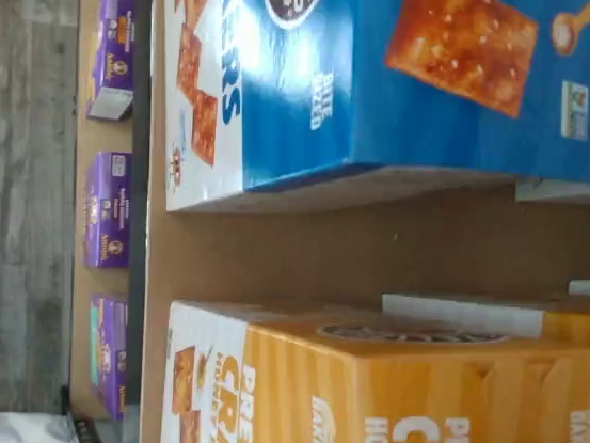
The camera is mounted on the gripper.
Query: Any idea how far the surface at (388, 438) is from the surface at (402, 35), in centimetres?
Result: 8.6
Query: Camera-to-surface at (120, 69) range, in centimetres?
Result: 78.4
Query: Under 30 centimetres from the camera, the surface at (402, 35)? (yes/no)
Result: Yes
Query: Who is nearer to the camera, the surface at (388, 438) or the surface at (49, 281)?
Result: surface at (388, 438)
